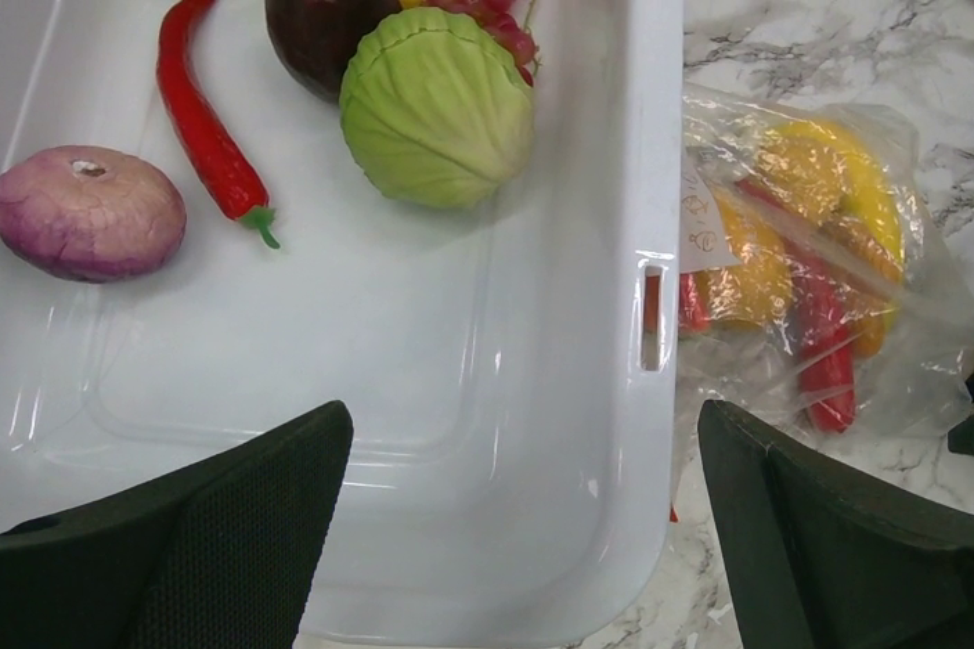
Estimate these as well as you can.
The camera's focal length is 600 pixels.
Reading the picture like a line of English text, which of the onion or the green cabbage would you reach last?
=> the green cabbage
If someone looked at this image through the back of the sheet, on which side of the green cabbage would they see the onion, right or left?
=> right
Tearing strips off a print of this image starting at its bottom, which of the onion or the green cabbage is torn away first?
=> the onion
